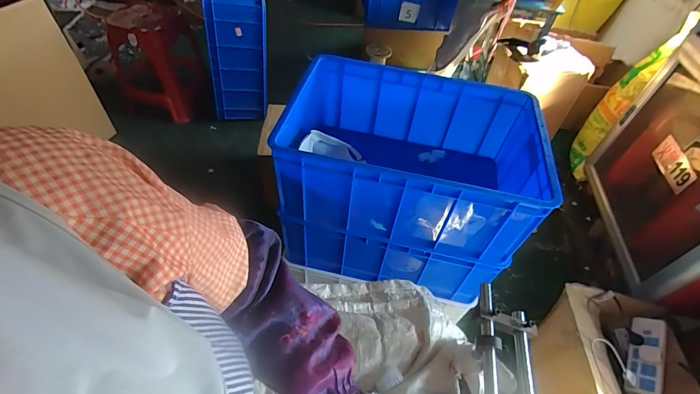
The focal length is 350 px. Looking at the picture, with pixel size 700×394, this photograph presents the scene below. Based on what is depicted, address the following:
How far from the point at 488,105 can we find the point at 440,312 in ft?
2.104

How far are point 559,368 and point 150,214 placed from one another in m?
1.173

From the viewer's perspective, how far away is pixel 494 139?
1083mm

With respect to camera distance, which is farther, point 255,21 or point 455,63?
point 455,63

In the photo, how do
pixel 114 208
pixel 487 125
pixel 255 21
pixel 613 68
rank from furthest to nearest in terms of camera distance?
pixel 613 68 > pixel 255 21 > pixel 487 125 > pixel 114 208

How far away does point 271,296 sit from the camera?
37.9cm

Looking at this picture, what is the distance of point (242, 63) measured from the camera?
175.6cm

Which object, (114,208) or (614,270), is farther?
(614,270)

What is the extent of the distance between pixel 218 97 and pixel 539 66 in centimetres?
157.8

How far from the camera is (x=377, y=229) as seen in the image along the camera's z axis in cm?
87.6

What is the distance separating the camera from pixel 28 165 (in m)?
0.203

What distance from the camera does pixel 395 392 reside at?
1.742 ft

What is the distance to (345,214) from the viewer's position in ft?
2.900

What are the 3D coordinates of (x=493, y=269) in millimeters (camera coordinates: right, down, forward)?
(361, 183, 888)

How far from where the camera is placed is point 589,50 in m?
1.985

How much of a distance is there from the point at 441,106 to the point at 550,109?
920mm

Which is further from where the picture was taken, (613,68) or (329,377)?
(613,68)

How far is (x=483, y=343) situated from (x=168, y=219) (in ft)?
1.394

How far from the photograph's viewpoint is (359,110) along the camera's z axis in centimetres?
113.3

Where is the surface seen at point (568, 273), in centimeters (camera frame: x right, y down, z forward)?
(90.6, 31.8, 146.2)

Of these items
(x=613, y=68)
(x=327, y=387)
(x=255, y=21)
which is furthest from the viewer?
(x=613, y=68)

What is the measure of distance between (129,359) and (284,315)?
7.33 inches

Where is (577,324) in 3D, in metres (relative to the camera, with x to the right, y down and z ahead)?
(0.674, 0.378, 1.044)
